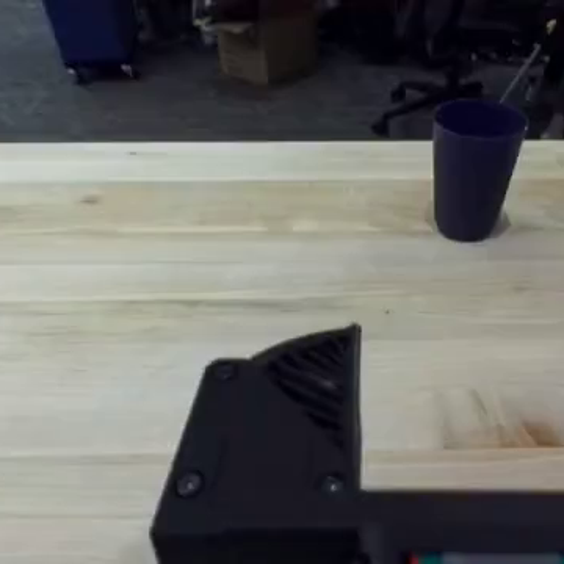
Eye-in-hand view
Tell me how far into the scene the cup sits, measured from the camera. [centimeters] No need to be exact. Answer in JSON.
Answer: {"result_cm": 44}
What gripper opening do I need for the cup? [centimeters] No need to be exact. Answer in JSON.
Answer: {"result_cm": 6}
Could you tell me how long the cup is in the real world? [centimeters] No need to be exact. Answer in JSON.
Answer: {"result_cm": 12}
